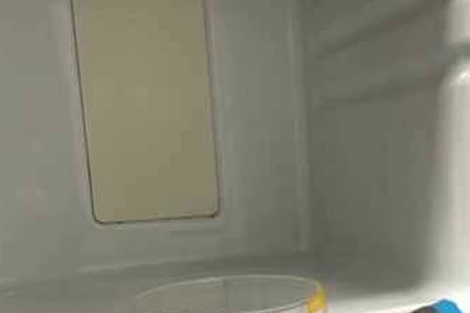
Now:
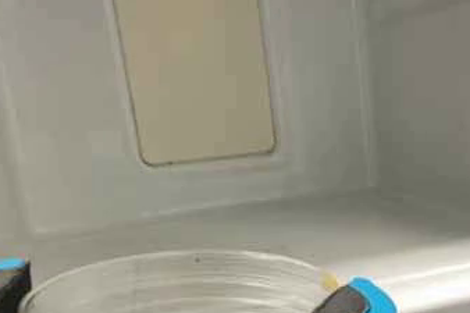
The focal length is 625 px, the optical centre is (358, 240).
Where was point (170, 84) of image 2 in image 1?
[125, 151]
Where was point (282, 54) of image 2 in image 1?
[229, 131]
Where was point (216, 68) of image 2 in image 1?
[168, 140]
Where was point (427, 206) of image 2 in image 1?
[353, 267]
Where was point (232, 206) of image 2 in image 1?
[176, 263]
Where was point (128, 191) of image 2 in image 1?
[79, 246]
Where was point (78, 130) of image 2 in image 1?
[36, 188]
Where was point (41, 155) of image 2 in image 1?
out of view
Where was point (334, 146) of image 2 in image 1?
[271, 213]
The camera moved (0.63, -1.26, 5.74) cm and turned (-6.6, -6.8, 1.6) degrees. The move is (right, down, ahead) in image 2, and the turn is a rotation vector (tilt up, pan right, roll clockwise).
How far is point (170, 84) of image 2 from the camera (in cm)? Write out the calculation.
Same point in image 1: (125, 151)
Lens distortion: small
Corrected for the turn = (125, 151) rotated by (6.6, 6.8, -1.6) degrees = (199, 86)
Shift in x = 199 - 170 = 29 px
Pixels from centre = 199 - 358 = -159 px
Depth = (focal length × move right - pixels from centre × move ahead) / shift = (625 × 0.63 - (-159) × 5.74) / 29 = (393.75 - (-912.66)) / 29 = 1306.41 / 29 = 45.0 cm
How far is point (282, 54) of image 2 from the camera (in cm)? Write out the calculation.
Same point in image 1: (229, 131)
Lens distortion: small
Corrected for the turn = (229, 131) rotated by (6.6, 6.8, -1.6) degrees = (298, 60)
Shift in x = 298 - 282 = 16 px
Pixels from centre = 298 - 358 = -60 px
Depth = (focal length × move right - pixels from centre × move ahead) / shift = (625 × 0.63 - (-60) × 5.74) / 16 = (393.75 - (-344.4)) / 16 = 738.15 / 16 = 46.1 cm
